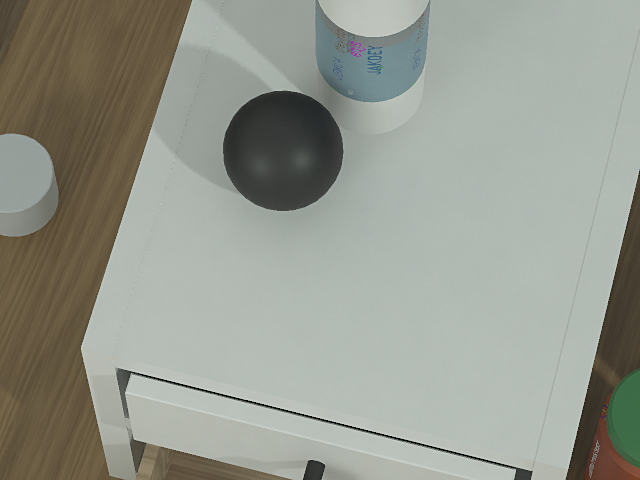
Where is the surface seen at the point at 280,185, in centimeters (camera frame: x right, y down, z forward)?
(-2.1, -2.9, 141.0)

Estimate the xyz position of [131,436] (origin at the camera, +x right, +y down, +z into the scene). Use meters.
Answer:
(-0.110, 0.114, 1.554)

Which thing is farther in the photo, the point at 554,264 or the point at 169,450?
the point at 169,450

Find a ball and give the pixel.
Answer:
[283, 150]

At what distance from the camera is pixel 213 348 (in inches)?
56.15

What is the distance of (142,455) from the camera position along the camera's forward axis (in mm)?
1609

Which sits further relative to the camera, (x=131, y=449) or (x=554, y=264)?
(x=131, y=449)

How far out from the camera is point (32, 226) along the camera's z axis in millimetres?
1678

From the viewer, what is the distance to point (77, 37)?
1.742m

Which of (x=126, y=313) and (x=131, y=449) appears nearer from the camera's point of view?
(x=126, y=313)

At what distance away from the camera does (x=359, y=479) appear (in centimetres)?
146.7

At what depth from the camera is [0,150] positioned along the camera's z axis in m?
1.667

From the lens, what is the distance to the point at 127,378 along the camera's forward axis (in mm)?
1490

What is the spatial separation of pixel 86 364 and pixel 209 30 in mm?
204

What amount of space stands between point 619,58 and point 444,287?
0.171m

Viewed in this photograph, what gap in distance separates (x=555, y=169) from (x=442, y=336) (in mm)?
117

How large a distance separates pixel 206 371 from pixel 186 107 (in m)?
0.157

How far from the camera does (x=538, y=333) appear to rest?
1.430 m
